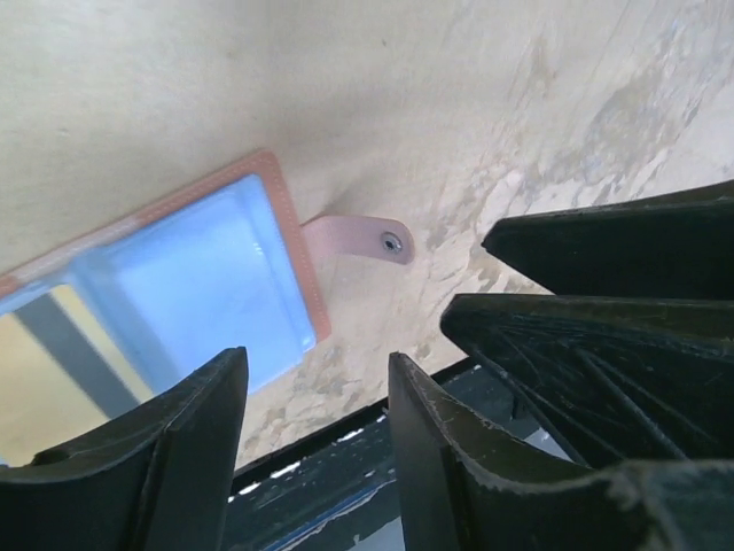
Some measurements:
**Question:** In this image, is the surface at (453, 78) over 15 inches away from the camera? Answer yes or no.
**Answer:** no

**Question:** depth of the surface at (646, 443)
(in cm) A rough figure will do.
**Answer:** 12 centimetres

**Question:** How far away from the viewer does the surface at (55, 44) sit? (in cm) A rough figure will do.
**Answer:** 14 centimetres

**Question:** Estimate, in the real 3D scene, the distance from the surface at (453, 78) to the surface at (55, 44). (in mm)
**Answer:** 167 millimetres

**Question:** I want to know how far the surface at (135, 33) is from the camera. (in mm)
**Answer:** 151 millimetres

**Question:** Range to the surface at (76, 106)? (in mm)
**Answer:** 149 millimetres

